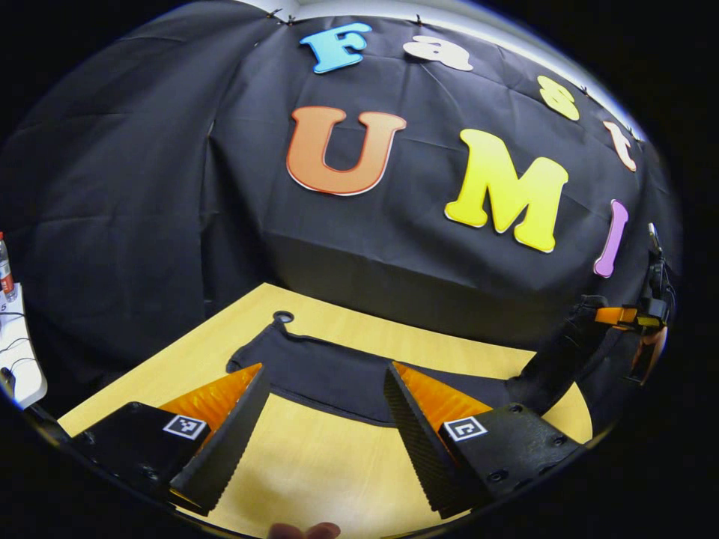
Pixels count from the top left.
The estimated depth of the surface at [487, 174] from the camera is 496 mm.
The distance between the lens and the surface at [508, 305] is 576 mm.
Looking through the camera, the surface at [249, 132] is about 532 mm away.
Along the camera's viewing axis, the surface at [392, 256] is 598 mm out.
